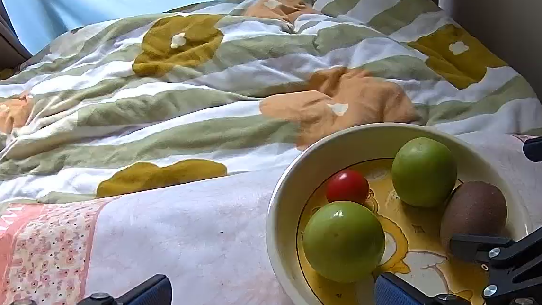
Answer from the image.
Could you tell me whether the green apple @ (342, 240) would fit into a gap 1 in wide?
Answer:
No
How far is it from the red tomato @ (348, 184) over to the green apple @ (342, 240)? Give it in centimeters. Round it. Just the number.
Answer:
6
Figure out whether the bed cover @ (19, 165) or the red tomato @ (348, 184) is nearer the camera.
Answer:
red tomato
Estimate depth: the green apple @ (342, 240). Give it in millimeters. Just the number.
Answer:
212
